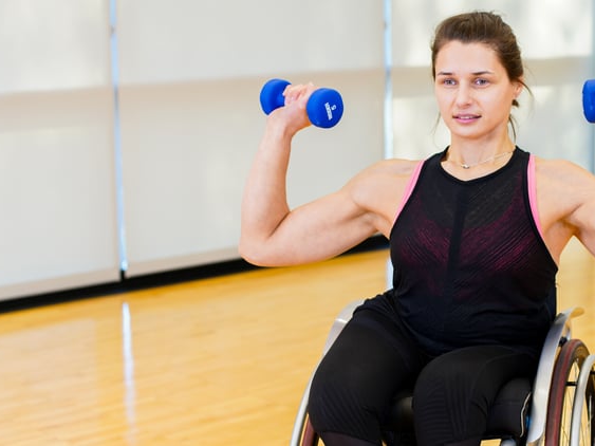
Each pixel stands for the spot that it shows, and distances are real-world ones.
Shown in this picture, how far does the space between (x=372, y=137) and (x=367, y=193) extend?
9.56ft

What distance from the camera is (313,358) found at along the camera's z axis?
3769 millimetres

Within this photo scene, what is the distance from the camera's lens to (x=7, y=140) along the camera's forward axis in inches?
169

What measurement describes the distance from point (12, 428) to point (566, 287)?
2.09m

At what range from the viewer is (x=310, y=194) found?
16.6 ft

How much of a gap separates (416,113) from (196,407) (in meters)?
2.26

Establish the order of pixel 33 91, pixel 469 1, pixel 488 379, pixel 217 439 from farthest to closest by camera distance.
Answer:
pixel 469 1 → pixel 33 91 → pixel 217 439 → pixel 488 379

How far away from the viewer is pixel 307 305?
4400mm

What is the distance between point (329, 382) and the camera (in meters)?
2.09

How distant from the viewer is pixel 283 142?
229cm

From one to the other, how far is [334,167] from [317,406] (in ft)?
10.1

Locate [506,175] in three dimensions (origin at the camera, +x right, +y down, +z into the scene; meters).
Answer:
(0.34, -0.08, 2.23)

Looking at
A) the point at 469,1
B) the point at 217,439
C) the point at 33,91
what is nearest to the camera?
the point at 217,439

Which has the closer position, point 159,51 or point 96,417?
point 96,417

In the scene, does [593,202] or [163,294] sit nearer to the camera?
[593,202]

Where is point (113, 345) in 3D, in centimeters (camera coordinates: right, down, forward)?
(-52, 34, 397)

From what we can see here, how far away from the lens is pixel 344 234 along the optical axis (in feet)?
7.73

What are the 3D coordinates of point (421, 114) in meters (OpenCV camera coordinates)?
(0.48, -0.42, 5.34)

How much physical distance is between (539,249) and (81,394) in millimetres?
1635

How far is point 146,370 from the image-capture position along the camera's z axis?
145 inches

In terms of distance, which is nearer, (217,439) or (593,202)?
(593,202)

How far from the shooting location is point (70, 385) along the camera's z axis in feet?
11.7

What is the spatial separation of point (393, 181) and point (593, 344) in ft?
5.60
